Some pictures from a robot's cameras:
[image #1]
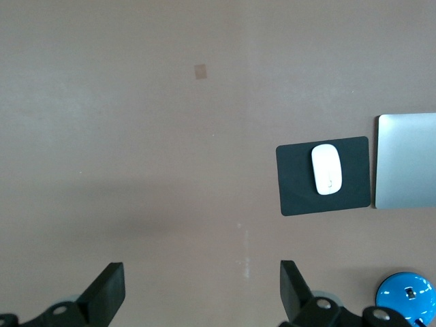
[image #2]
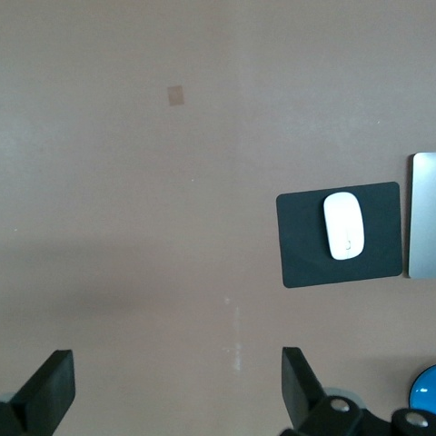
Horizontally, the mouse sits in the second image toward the right.
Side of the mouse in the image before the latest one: right.
